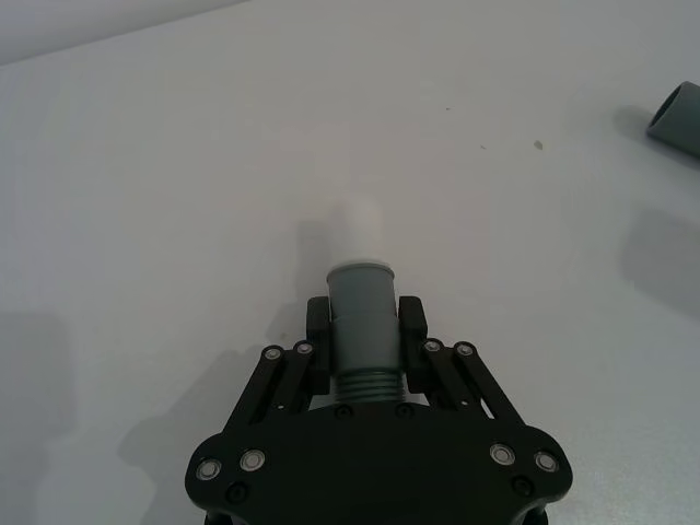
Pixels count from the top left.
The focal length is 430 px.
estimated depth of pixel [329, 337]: 0.155 meters.
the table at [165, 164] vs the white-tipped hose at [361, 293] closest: The white-tipped hose.
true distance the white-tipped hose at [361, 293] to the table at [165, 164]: 0.137 meters.
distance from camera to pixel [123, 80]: 0.259 meters.
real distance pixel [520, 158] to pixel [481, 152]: 0.020 meters.
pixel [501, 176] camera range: 0.218 meters.
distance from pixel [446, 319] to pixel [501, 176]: 0.086 meters.
